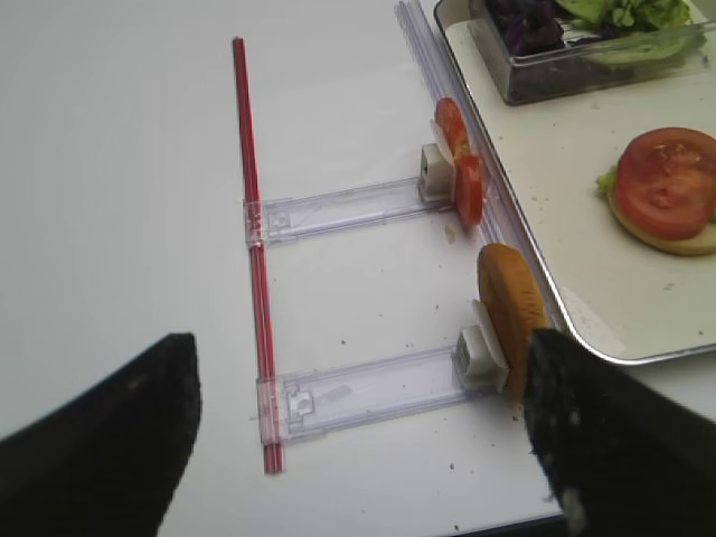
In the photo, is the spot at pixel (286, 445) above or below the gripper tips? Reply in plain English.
In the photo, the spot at pixel (286, 445) is below the gripper tips.
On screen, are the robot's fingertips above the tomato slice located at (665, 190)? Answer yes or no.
No.
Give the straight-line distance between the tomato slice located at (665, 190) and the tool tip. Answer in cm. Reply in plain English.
The fingertips are 29.5 cm from the tomato slice located at (665, 190).
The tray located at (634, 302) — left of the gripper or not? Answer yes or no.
no
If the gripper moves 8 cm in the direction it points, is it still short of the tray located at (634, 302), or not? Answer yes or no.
yes
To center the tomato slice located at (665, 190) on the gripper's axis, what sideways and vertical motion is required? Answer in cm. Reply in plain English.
To line the gripper up with the tomato slice located at (665, 190) in its own frame, it should move 19.0 cm right and 2.4 cm down.
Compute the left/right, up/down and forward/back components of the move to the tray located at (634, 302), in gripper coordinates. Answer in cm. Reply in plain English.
In gripper coordinates, the offset from the fingertips to the tray located at (634, 302) is 16.8 cm right, 8.6 cm down and 19.5 cm forward.
